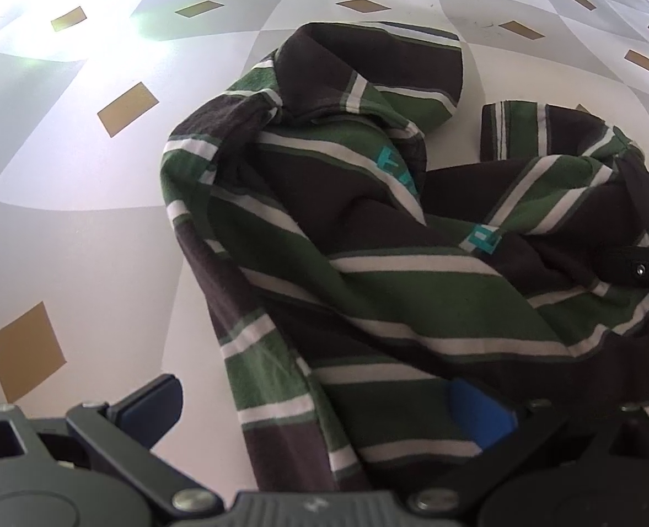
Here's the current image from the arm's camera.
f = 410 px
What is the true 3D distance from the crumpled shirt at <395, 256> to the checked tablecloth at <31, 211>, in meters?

0.227 m

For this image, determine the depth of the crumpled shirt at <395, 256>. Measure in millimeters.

158 mm

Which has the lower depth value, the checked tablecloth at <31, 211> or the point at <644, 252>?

The point at <644, 252>

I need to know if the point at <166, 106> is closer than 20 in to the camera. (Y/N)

Y

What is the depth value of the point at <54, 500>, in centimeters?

5.0 cm

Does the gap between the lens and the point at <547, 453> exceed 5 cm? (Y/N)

Y

